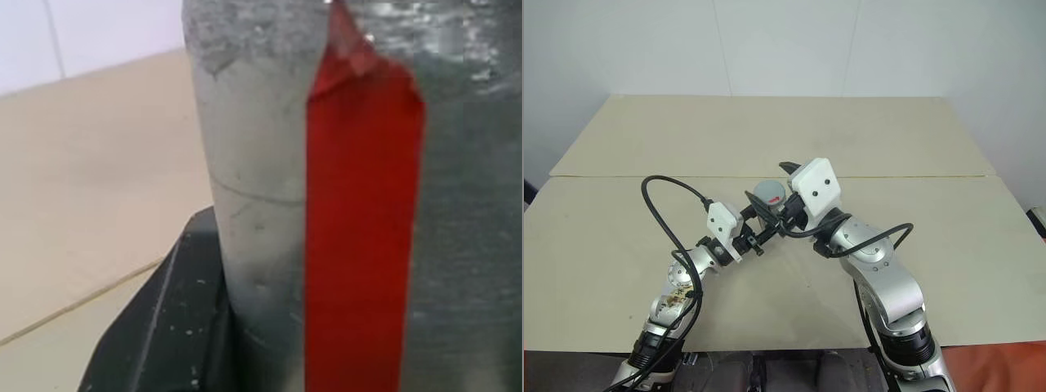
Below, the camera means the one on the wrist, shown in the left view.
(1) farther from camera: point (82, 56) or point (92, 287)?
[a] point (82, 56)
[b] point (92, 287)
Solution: a
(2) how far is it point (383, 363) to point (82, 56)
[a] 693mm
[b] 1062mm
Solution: a
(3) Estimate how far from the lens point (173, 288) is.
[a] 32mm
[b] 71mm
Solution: b
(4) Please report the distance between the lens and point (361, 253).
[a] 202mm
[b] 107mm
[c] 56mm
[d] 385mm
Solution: c
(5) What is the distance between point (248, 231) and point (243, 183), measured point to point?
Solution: 5mm
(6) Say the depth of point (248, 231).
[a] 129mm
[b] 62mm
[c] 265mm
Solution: b
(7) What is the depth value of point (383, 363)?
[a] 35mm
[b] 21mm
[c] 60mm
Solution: c
